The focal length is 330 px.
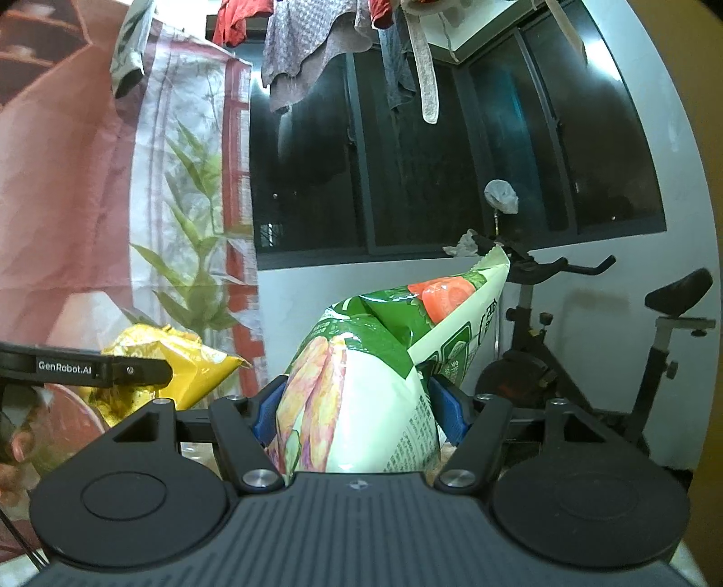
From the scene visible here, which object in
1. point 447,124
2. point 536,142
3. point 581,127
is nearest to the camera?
point 581,127

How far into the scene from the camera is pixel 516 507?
0.044 meters

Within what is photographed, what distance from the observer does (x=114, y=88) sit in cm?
45.0

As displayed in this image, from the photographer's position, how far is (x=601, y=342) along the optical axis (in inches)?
40.80

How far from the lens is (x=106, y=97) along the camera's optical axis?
463mm

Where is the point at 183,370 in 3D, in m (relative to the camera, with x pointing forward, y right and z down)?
(0.223, -0.130, 0.053)

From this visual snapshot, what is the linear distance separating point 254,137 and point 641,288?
163.2cm

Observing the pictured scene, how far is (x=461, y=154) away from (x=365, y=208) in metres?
0.702

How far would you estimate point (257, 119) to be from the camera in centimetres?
130.4

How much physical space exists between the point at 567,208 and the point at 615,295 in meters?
0.485

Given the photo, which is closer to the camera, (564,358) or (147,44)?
(147,44)

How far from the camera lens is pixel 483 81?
1.581 metres

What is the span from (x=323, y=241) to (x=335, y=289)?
0.268m

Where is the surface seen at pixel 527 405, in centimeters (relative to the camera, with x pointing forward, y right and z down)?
(108.2, 61.7, 39.1)

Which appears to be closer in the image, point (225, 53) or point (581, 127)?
point (225, 53)

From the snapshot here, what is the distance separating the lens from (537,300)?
133.3cm

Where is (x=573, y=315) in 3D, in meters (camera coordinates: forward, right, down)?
(1.168, 0.867, 0.071)

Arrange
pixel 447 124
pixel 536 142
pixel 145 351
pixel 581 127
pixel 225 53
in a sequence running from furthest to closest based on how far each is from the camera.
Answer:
pixel 447 124
pixel 536 142
pixel 581 127
pixel 225 53
pixel 145 351

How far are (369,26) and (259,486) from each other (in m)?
0.981

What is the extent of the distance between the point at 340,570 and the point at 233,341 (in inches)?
32.21

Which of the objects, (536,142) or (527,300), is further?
(536,142)

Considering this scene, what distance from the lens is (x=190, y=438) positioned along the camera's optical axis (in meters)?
0.081

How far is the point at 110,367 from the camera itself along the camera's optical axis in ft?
0.550
